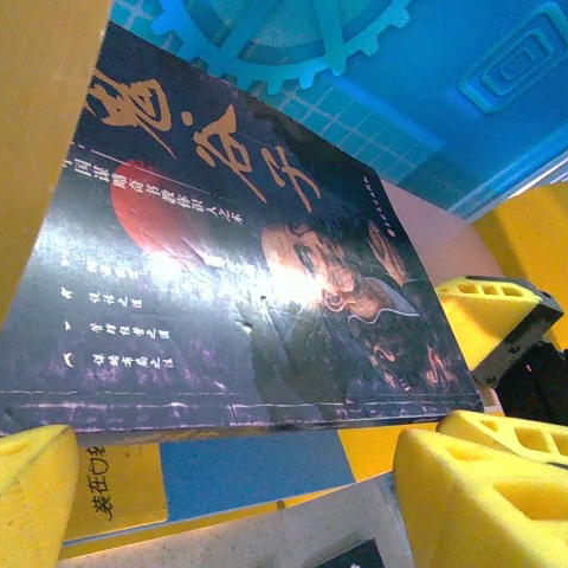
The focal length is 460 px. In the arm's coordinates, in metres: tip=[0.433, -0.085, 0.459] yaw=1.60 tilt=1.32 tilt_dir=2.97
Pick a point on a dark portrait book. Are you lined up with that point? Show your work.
Dark portrait book: pixel (226, 281)
Going straight down, the gripper lands at: (193, 475)
Gap right in the picture ≈ 0.004 m
Gap up in the picture ≈ 0.059 m
Picture right, in the arm's axes = (cos(yaw), sin(yaw)) = (cos(1.60), sin(1.60)) = (-0.029, 1.000)
Picture up, in the arm's axes = (-sin(yaw), cos(yaw)) = (-1.000, -0.029)
Move = gap right × picture right + gap up × picture up = 0.004 × (-0.029, 1.000) + 0.059 × (-1.000, -0.029) = (-0.059, 0.002) m
New position = tip + move = (0.433, -0.085) + (-0.059, 0.002) = (0.374, -0.083) m
Length of the move = √((-0.059)² + 0.002²) = 0.059 m
Lined up (within 0.02 m)? 0.059 ≥ 0.02, so no
